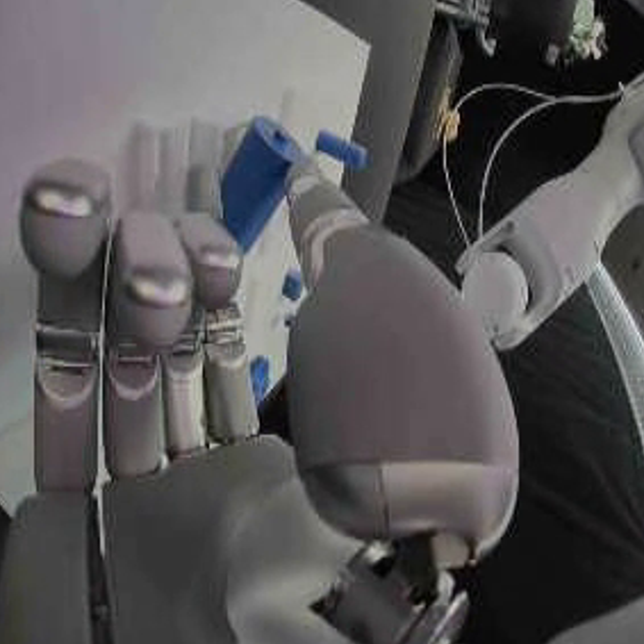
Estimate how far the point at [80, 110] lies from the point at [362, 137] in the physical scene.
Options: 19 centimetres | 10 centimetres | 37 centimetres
37 centimetres
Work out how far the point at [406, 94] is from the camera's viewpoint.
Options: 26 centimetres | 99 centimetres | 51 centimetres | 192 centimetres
51 centimetres
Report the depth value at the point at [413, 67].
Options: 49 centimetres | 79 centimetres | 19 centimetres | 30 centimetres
49 centimetres
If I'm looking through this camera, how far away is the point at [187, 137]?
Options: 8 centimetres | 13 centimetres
13 centimetres
